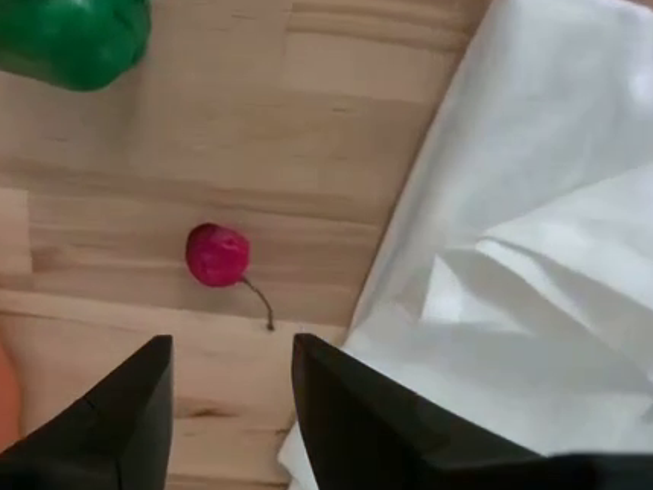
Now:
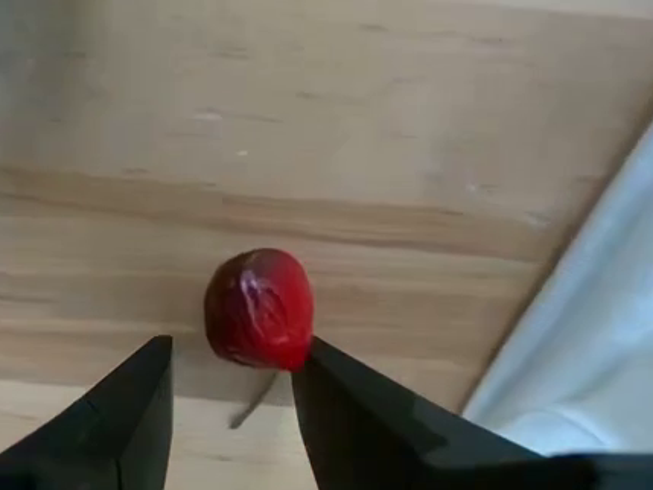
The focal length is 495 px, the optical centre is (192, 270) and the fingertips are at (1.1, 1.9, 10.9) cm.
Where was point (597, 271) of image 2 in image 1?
[406, 229]
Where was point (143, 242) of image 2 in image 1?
[165, 213]
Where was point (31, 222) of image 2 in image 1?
[104, 202]
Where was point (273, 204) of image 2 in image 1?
[236, 192]
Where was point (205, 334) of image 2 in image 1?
[190, 271]
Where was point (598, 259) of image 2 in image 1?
[406, 222]
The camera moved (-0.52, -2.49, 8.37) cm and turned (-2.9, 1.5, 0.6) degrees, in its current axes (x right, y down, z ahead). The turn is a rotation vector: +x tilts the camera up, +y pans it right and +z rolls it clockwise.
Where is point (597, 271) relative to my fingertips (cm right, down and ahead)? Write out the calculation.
Match in image 1: (406, 229)
Lens distortion: small
Corrected for the turn = (406, 229) rotated by (2.9, -1.5, -0.6) degrees = (391, 202)
Parallax in x = 391 − 597 = -206 px
Pixels from centre = 391 − 192 = 199 px
Depth = (focal length × move right − pixels from centre × move ahead) ÷ parallax = (495 × (-0.52) − 199 × 8.37) ÷ (-206) = (-257.4 − 1665.63) ÷ (-206) = -1923.03 ÷ (-206) = 9.3 cm
Right of the camera = (x − centre x) × depth ÷ focal length = (597 − 192) × 9.3 ÷ 495 = 7.6 cm
Down from the camera = (y − centre y) × depth ÷ focal length = (271 − 270) × 9.3 ÷ 495 = 0.0 cm
From the fingertips = (right, down, depth) − fingertips = (7.6, 0.0, 9.3) − (1.1, 1.9, 10.9) = (6.5, -1.9, -1.6) cm
If I closed now, would that point be between the fingertips? no
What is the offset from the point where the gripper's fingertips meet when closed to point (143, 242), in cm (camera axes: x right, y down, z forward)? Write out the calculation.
Match in image 1: (165, 213)
Lens distortion: small
Corrected for the turn = (165, 213) rotated by (2.9, -1.5, -0.6) degrees = (151, 188)
Parallax in y = 188 − 242 = -54 px
Pixels from centre = 188 − 270 = -82 px
Depth = (focal length × move down − pixels from centre × move ahead) ÷ parallax = (495 × (-2.49) − (-82) × 8.37) ÷ (-54) = (-1232.55 − (-686.34)) ÷ (-54) = -546.21 ÷ (-54) = 10.1 cm
Right of the camera = (x − centre x) × depth ÷ focal length = (143 − 192) × 10.1 ÷ 495 = -1.0 cm
Down from the camera = (y − centre y) × depth ÷ focal length = (242 − 270) × 10.1 ÷ 495 = -0.6 cm
From the fingertips = (right, down, depth) − fingertips = (-1.0, -0.6, 10.1) − (1.1, 1.9, 10.9) = (-2.1, -2.5, -0.8) cm
If I closed now, would that point be between the fingertips? no
